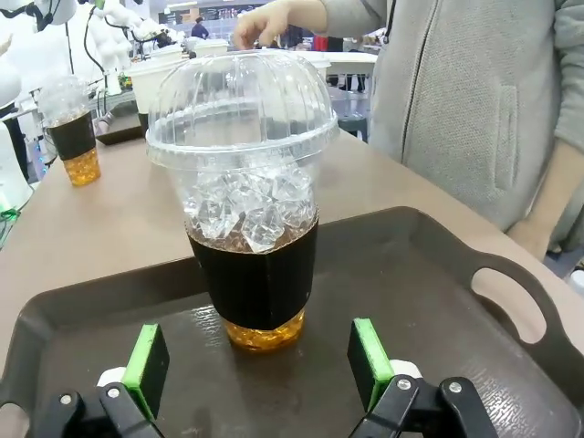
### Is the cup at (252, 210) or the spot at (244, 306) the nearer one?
cup at (252, 210)

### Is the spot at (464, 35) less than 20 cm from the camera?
Nope

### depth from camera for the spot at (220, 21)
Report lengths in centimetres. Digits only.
546.1

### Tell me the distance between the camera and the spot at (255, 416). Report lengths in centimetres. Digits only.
17.8

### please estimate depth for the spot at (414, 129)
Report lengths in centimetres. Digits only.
49.5

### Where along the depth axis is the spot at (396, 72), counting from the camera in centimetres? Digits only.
50.3

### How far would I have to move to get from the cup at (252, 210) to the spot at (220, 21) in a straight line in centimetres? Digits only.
680.1

